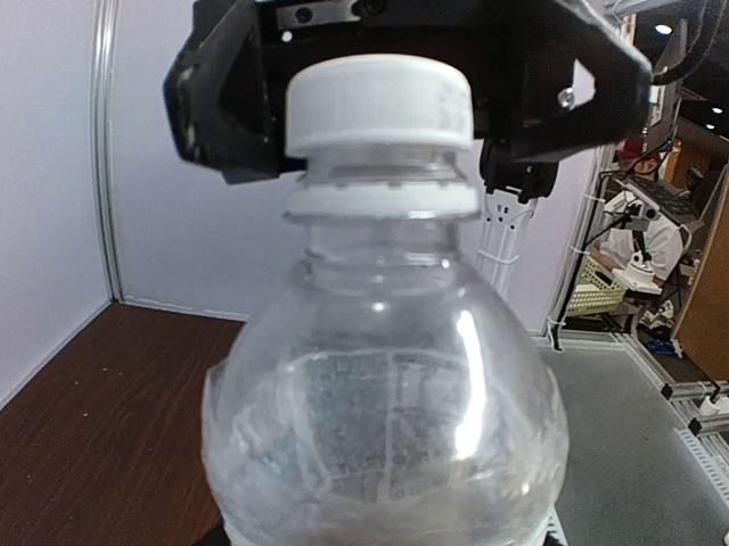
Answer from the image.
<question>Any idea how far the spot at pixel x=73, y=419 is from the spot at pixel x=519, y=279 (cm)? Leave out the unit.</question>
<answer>85.2</answer>
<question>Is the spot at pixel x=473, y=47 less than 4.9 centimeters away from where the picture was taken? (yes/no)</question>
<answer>no</answer>
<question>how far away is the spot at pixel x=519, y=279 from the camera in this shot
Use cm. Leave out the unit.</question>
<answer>76.5</answer>
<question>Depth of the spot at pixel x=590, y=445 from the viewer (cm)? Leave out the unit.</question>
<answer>51.0</answer>
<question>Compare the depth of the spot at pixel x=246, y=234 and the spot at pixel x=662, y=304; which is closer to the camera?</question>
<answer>spot at pixel x=246, y=234</answer>
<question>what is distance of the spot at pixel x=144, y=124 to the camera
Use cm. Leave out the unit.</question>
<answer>63.5</answer>
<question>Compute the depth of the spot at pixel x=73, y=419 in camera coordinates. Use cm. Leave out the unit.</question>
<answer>42.5</answer>
